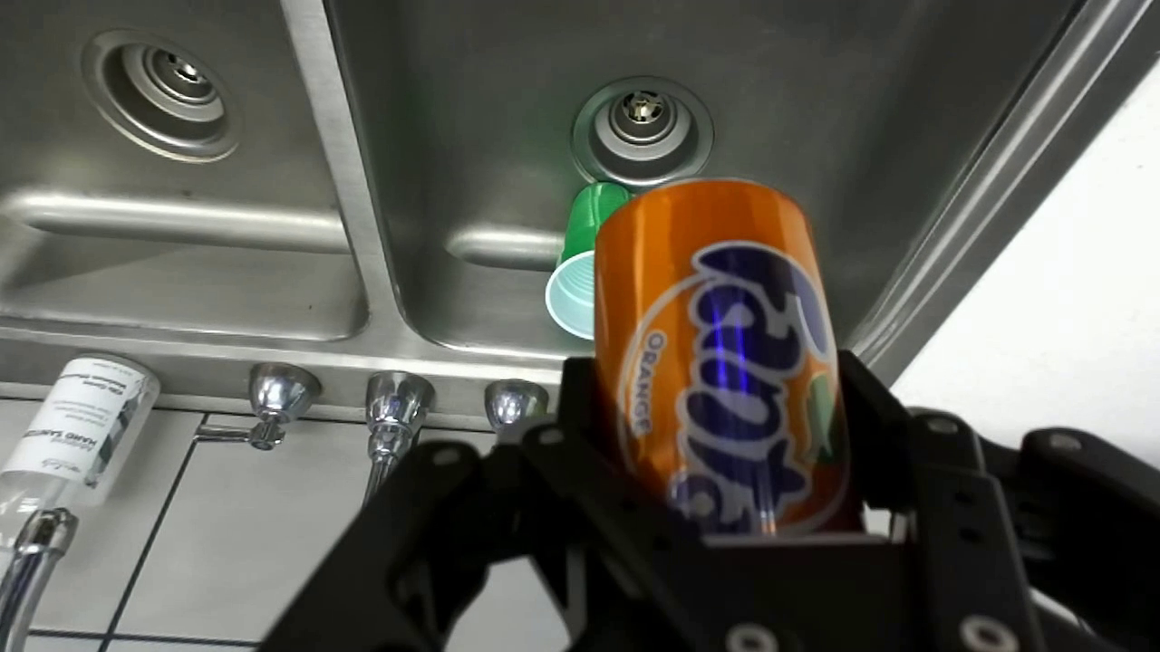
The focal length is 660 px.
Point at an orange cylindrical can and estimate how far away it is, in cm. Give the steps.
Position in the image: (714, 333)
Opposite edges: (598, 381), (835, 345)
Size in the image = sqrt((835 - 598)**2 + (381 - 345)**2) = 240 px
Real size ~ 5.1 cm
Depth = focal length * real size / size in the image = 660 * 5.1 / 240 = 14.0 cm
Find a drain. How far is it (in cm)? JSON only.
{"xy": [163, 98], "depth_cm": 55.5}
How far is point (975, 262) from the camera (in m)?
0.44
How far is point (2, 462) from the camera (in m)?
0.60
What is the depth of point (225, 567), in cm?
56.0
